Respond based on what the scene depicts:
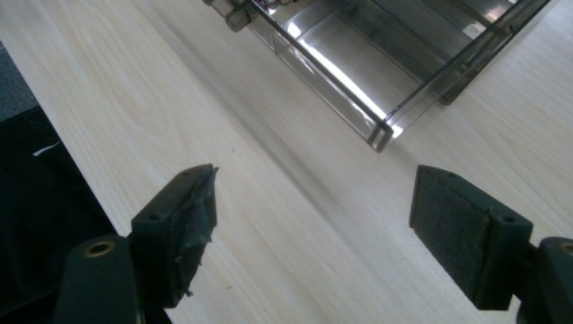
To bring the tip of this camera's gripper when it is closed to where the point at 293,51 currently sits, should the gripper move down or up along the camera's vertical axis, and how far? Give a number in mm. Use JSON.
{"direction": "up", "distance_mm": 59}

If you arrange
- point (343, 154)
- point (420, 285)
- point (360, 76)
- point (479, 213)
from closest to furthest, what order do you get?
point (479, 213) → point (420, 285) → point (343, 154) → point (360, 76)

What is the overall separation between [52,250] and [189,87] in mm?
196

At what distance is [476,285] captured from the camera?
0.234 ft

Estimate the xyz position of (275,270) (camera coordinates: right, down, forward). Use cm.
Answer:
(-0.7, 6.8, 18.2)

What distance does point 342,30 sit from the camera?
0.24 m

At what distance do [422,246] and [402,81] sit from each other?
0.12 meters

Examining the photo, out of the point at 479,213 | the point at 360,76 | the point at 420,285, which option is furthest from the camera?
the point at 360,76

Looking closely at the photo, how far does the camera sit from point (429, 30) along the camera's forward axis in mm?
237

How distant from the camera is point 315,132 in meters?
0.21

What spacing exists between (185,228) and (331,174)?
0.14 meters

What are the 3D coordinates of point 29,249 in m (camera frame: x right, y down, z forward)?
(-0.223, 0.076, 0.253)

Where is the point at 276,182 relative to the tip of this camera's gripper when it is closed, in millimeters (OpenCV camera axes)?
(-15, 8, 88)

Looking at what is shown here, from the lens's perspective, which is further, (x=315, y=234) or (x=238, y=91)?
(x=238, y=91)

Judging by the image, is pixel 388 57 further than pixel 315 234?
Yes

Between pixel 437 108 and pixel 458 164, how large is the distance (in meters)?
0.04

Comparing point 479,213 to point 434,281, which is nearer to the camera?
point 479,213

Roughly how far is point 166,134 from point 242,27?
10.1cm

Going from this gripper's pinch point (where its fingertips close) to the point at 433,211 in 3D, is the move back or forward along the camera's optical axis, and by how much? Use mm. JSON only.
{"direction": "back", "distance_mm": 24}

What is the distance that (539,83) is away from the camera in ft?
0.73

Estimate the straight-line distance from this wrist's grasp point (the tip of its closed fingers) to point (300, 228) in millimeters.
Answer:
86

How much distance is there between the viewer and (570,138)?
20.7 cm

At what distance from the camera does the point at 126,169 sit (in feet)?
0.68

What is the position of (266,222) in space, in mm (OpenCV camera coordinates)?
(-12, 39, 192)

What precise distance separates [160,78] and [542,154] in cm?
28.7

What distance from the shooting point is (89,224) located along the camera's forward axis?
0.939 feet

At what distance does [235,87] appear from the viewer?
22.7cm
